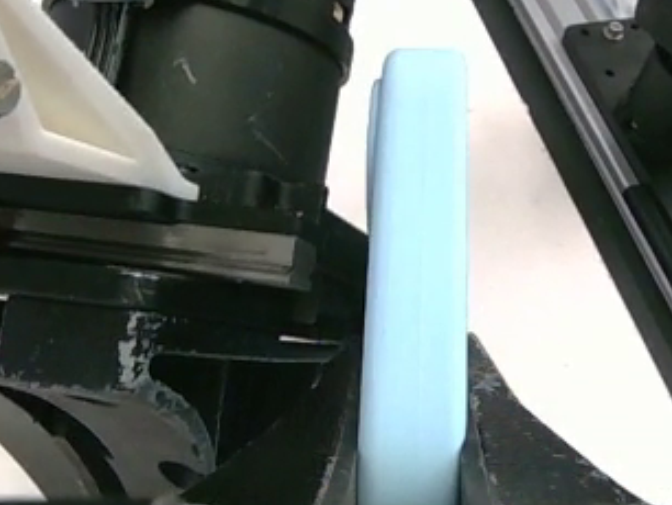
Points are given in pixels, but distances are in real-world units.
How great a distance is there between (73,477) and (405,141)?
10.0 centimetres

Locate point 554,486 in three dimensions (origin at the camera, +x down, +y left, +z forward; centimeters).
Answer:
(2.2, -2.1, 8.1)

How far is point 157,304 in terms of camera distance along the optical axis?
0.121 metres

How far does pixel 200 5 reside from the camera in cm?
15.0

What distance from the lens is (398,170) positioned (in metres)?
0.106

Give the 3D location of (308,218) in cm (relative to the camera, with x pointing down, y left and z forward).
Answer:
(-0.5, 0.4, 12.8)

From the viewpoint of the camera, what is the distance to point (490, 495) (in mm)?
80

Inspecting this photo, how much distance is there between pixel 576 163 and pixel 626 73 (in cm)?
8.5

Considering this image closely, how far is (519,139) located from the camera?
53.5 centimetres

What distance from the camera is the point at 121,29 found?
0.149m

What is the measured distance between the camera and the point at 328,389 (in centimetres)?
11.5

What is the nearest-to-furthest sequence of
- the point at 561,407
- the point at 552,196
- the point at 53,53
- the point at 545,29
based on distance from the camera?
1. the point at 53,53
2. the point at 561,407
3. the point at 552,196
4. the point at 545,29

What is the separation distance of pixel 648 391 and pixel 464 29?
0.921 feet

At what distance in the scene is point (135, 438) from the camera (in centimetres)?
14.5

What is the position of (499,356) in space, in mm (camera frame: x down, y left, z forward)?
(55, -86, 447)

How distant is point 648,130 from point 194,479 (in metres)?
0.442

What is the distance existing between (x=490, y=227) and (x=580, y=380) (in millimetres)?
104

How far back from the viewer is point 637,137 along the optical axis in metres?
0.527

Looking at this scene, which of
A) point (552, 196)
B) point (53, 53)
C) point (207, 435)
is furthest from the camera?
point (552, 196)

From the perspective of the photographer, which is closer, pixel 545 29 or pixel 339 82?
pixel 339 82

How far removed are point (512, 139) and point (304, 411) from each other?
452mm

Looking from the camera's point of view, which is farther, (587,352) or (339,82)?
(587,352)
